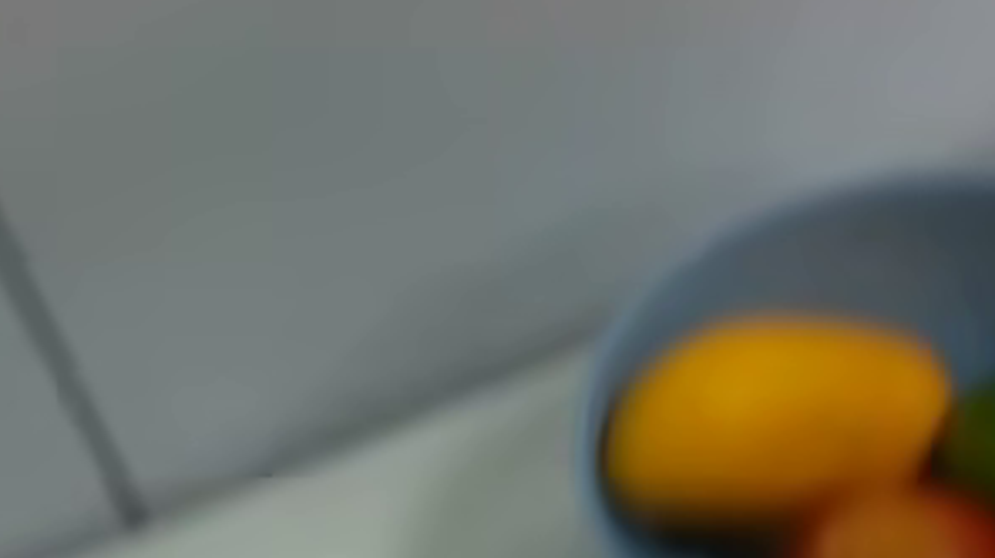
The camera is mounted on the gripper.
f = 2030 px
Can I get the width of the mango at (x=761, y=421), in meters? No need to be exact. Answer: roughly 0.06 meters
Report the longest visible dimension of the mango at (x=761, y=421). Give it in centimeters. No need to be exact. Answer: roughly 9 centimeters
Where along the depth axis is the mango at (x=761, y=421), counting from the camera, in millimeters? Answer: roughly 521 millimeters
